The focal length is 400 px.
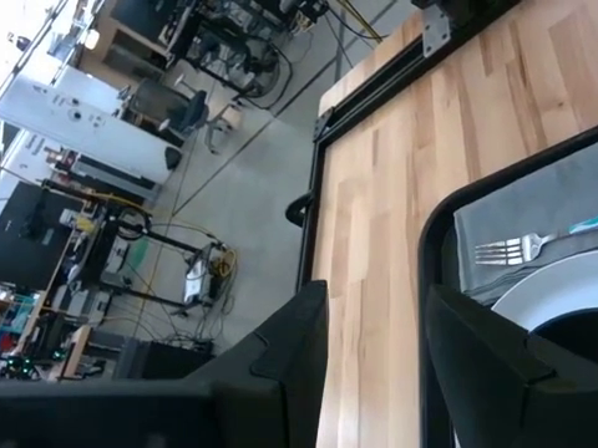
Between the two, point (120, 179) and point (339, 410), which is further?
point (120, 179)

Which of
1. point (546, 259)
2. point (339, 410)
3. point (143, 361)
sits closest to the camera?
point (546, 259)

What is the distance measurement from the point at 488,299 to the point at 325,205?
0.41 metres

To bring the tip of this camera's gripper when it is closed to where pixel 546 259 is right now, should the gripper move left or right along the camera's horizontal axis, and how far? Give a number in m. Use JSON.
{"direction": "right", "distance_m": 0.205}

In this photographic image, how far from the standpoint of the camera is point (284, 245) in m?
2.70

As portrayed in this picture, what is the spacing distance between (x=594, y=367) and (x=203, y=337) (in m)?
3.38

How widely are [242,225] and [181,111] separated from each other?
2.10 m

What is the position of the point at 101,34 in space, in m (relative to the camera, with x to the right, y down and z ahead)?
(-2.232, -2.165, 4.840)

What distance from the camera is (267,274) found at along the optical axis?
9.028 ft

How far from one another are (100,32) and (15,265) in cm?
322.9

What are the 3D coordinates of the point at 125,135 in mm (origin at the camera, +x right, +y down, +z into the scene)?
(-2126, -1099, 5221)

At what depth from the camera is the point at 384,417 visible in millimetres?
457

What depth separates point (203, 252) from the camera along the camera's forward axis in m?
3.50

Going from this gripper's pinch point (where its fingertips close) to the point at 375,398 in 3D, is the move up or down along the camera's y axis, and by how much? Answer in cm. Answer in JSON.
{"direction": "down", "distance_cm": 19.2}

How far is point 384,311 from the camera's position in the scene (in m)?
0.52

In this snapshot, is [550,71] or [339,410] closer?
[550,71]

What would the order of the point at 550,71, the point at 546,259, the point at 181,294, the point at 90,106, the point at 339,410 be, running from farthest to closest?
the point at 90,106 > the point at 181,294 > the point at 339,410 > the point at 550,71 > the point at 546,259

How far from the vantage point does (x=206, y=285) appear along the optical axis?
3.35 m

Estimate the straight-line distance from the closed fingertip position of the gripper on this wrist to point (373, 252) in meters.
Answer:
0.49

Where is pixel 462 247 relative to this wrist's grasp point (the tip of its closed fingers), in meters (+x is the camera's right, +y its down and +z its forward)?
(0.161, 0.006, 0.325)

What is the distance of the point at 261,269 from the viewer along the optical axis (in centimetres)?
285.5

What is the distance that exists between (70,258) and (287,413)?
337.2 cm

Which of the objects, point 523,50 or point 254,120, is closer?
point 523,50

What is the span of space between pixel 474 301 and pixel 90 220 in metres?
3.31

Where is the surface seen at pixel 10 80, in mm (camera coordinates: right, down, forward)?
(-3094, -1554, 4687)

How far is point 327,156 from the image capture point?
819 millimetres

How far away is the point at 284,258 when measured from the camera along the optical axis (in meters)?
2.64
